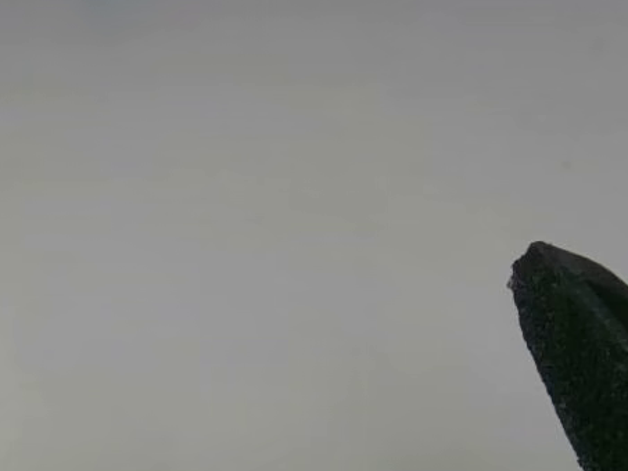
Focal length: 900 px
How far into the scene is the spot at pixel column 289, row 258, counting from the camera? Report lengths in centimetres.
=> roughly 33.0 centimetres
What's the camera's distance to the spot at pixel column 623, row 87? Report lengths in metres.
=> roughly 0.459 metres
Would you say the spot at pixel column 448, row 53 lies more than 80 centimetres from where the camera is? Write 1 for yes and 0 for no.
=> 0
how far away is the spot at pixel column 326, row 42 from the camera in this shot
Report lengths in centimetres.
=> roughly 47.3 centimetres
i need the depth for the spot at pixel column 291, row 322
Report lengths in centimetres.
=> roughly 30.3 centimetres
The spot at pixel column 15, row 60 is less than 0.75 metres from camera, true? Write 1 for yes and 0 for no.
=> 1
